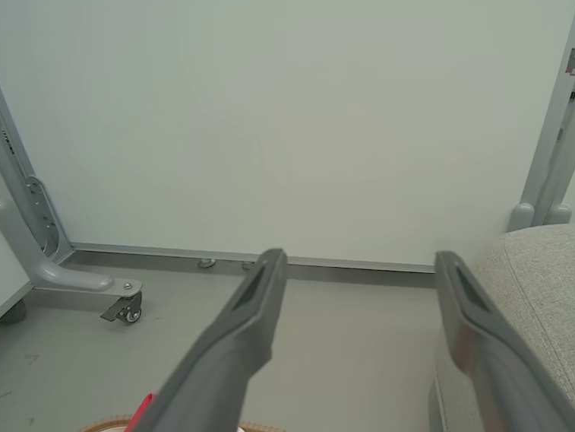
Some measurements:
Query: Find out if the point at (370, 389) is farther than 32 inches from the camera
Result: nope
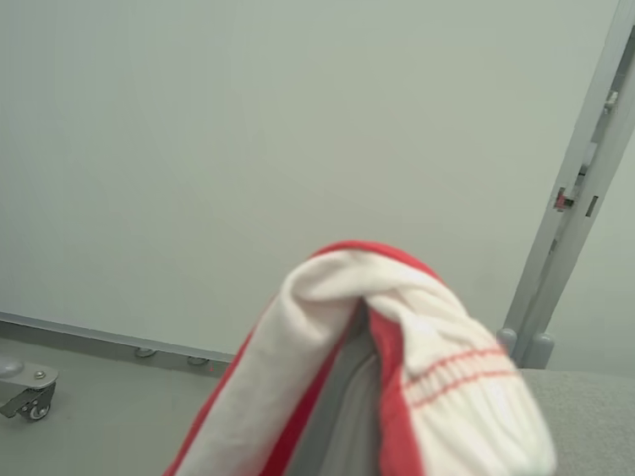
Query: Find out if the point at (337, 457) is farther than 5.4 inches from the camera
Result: nope
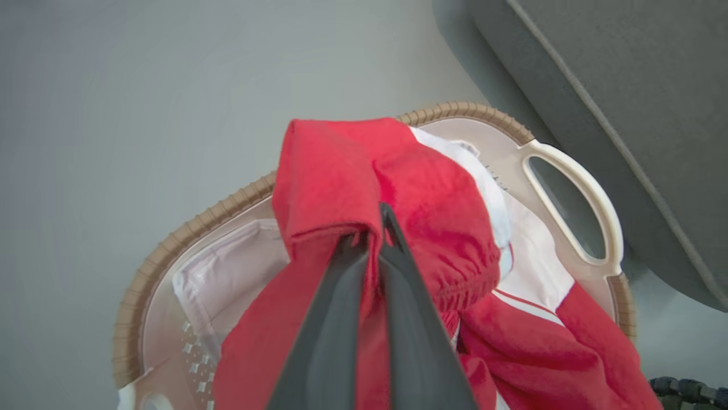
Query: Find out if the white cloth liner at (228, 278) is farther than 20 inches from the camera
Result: nope
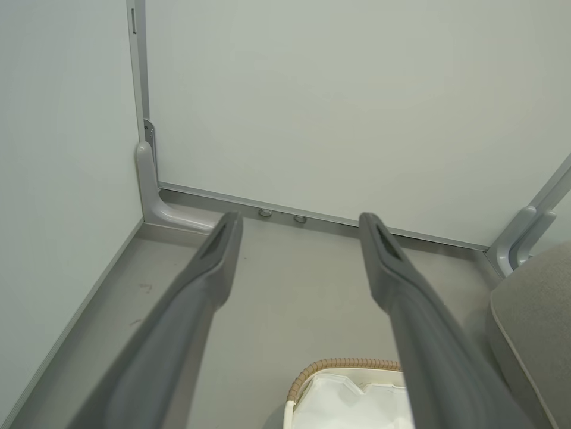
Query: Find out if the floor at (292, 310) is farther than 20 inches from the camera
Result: yep
